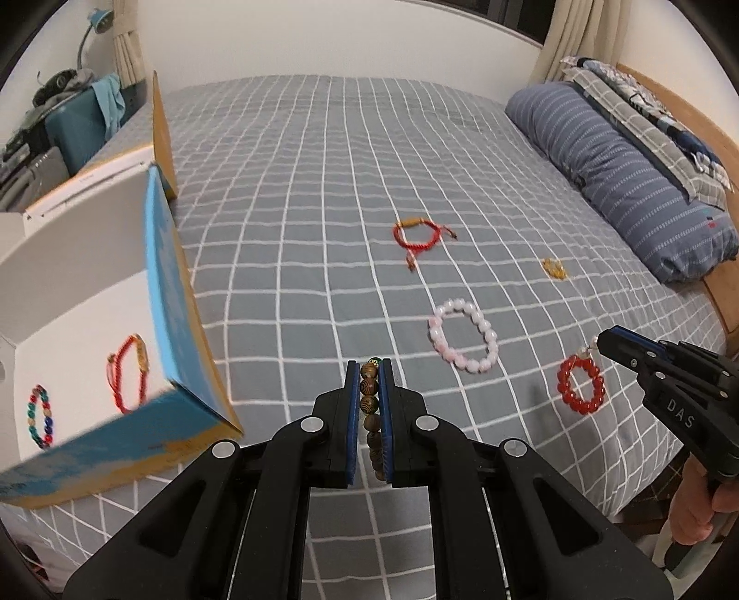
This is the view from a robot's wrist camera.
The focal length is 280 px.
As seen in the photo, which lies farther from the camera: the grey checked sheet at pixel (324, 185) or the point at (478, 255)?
the grey checked sheet at pixel (324, 185)
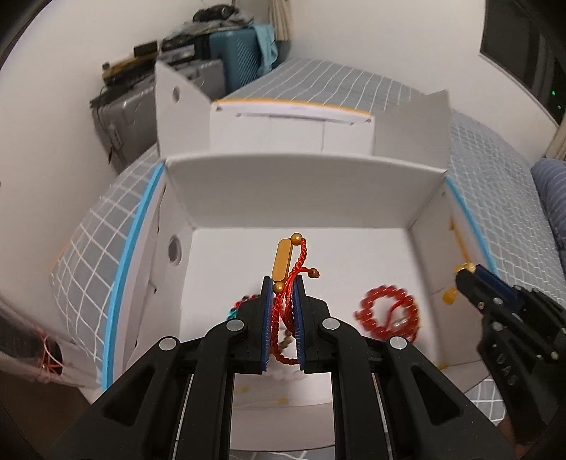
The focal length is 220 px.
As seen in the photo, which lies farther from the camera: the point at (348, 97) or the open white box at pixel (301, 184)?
the point at (348, 97)
